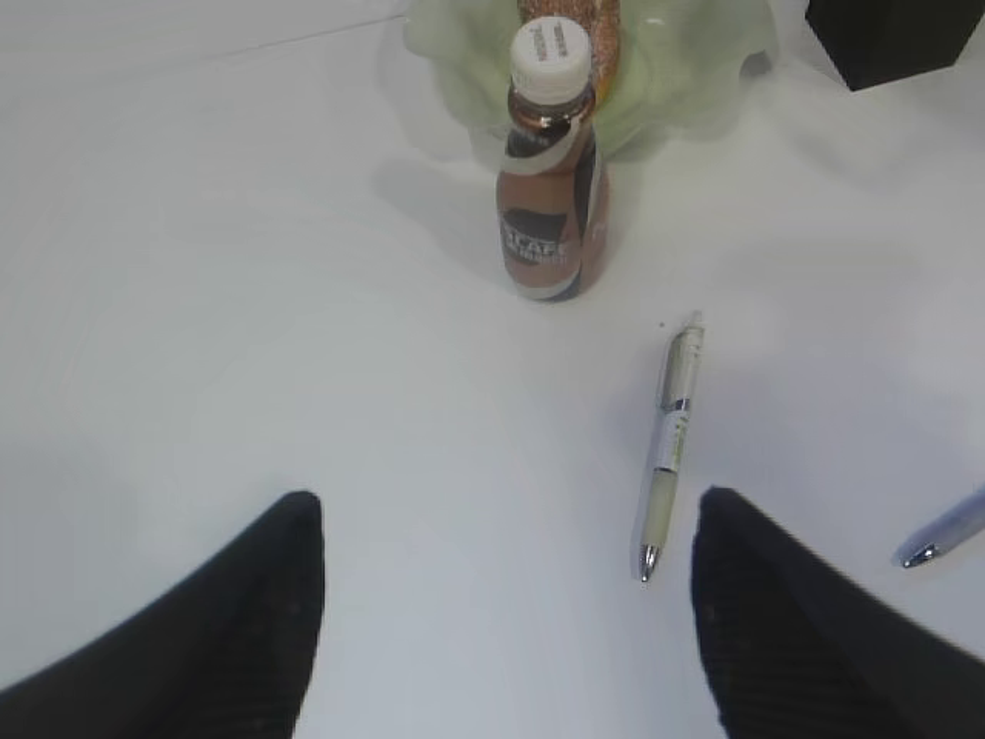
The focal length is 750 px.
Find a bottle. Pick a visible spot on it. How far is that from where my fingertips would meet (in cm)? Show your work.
Where the fingertips would meet: at (507, 543), depth ≈ 12.0 cm
Bottle: at (551, 188), depth ≈ 34.5 cm
Forward = object depth - fingertip depth = 34.5 - 12.0 = 22.5 cm
Right of the fingertips ≈ 2.4 cm
Down from the fingertips ≈ -10.3 cm
Straight-line distance = √(forward² + right² + down²) = √(22.5² + 2.4² + (-10.3)²) = 24.9 cm
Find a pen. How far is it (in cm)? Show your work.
Pixel: (685, 347)
Opposite edges: (643, 581), (691, 316)
Size in pixels = √((691 - 643)² + (581 - 316)²) = 269 px
Physical size ≈ 14.6 cm
Distance from the camera = focal length × physical size / size in pixels = 750 × 14.6 / 269 = 40.7 cm
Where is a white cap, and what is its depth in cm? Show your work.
Pixel: (551, 46)
Opposite edges: (511, 60), (591, 60)
Size in pixels = 591 - 511 = 80 px
Physical size ≈ 3.1 cm
Distance from the camera = focal length × physical size / size in pixels = 750 × 3.1 / 80 = 29.1 cm
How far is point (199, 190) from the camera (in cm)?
48.7
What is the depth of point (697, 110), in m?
0.453
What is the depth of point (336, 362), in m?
0.426
